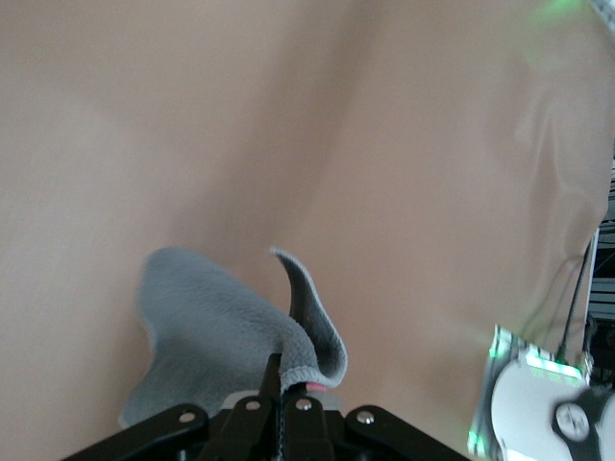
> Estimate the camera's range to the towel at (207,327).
22.4 cm
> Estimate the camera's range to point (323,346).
19.3 cm
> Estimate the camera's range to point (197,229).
39.5 cm
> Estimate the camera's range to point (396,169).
53.4 cm
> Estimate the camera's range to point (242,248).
41.6 cm
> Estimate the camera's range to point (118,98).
37.1 cm
